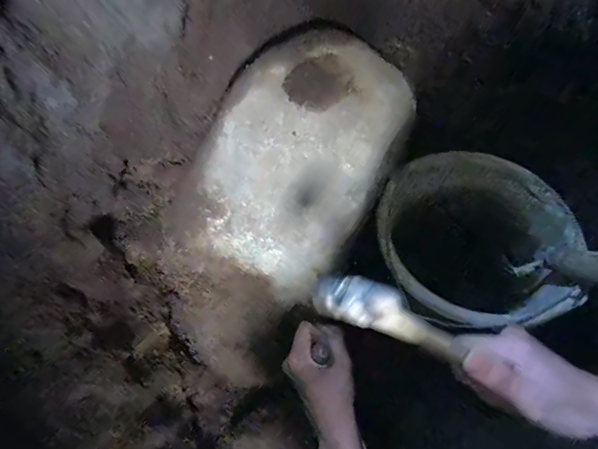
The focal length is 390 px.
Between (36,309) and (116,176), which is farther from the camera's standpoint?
(116,176)

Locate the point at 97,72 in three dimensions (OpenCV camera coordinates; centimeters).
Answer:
(-19.3, -14.5, 37.5)

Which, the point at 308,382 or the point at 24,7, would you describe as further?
the point at 308,382

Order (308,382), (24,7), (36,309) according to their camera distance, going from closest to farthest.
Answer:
(24,7) < (36,309) < (308,382)

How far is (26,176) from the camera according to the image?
34.0 cm

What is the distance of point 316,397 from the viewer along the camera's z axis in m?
0.413

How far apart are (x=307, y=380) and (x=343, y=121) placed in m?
0.278

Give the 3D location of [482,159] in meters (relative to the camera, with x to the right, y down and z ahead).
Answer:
(0.246, -0.087, 0.525)

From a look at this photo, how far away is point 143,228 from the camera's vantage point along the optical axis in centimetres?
50.8

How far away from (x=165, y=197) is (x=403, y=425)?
1.408ft

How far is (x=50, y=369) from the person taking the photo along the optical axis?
37.2cm

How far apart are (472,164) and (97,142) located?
45.7cm

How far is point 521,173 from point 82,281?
54.4cm

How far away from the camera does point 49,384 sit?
369 millimetres

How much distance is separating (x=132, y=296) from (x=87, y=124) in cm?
20.6

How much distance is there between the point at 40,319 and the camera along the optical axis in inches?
14.64

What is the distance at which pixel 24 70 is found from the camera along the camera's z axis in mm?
329

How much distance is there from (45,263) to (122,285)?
0.100 meters

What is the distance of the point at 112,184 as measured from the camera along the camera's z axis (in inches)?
16.84

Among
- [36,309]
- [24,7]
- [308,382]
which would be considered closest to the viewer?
[24,7]

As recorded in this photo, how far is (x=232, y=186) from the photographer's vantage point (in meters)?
0.470

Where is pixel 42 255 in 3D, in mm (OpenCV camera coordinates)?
(-244, 29, 372)
